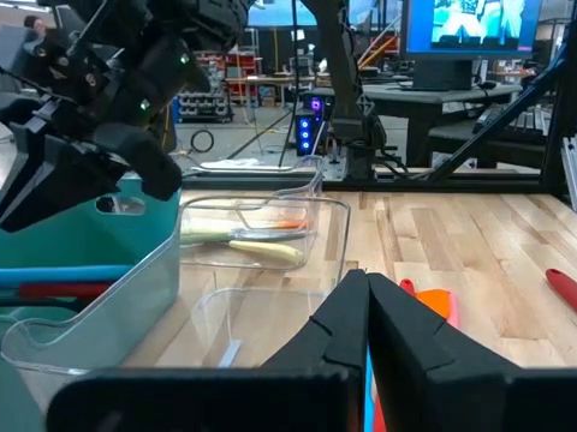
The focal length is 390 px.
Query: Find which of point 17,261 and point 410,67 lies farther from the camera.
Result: Point 410,67
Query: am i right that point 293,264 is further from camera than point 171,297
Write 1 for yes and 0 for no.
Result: 1
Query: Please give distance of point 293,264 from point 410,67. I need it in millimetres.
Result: 950 mm
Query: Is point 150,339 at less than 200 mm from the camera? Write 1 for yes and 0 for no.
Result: 0
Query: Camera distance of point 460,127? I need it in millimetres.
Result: 991 mm
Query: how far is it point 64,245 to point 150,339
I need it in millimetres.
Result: 153 mm
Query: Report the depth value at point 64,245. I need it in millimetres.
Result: 445 mm
